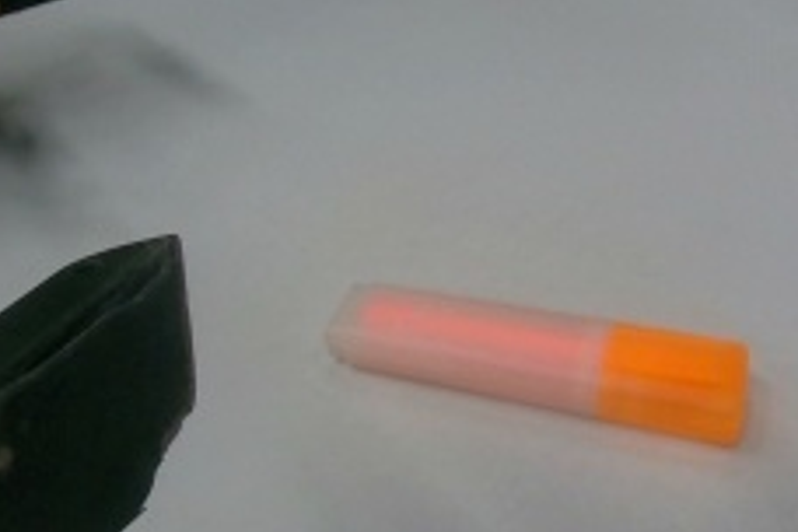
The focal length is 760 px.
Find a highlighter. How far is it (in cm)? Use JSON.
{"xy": [645, 376], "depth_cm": 18.8}
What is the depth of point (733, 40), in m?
0.362
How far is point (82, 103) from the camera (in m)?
0.385
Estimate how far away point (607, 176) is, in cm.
28.6
